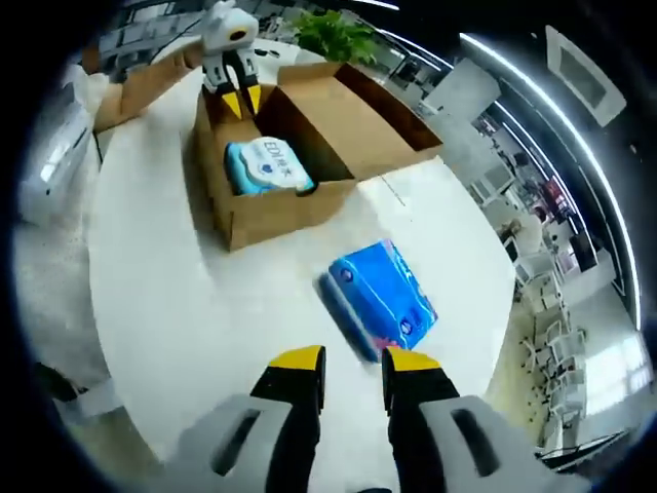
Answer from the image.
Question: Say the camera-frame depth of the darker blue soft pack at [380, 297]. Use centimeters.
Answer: 22.7 centimeters

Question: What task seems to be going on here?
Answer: Packing soft packs into a cardboard box

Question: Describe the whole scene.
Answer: A fisheye view looks down on a white table in an office-like room, with an open cardboard box and blue soft packs on it. Two yellow-tipped gripper fingers reach in from the bottom, and another similar gripper is over the box. Chairs, desks and bright strip lights are in the background.

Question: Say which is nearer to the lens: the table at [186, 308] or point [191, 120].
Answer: the table at [186, 308]

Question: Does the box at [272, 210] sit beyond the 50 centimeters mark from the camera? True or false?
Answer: false

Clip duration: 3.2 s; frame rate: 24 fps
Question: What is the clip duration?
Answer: 3.2 s

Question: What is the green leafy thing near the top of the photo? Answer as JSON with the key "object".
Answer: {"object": "plant"}

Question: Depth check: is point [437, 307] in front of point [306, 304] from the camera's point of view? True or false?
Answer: false

